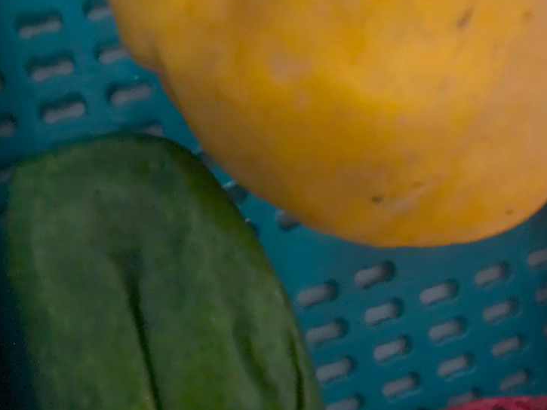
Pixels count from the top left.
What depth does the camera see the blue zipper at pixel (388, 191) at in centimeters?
not in frame
What's the distance from my viewpoint to pixel (156, 277) in centimeters?
7.7 centimeters
If I'm looking through this camera, how far away is the mango at pixel (345, 22) in centimeters?
5.5 centimeters
does the camera sit more than 4.9 centimeters from pixel (204, 94)
Answer yes or no.
yes
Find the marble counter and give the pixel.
no marble counter in this image
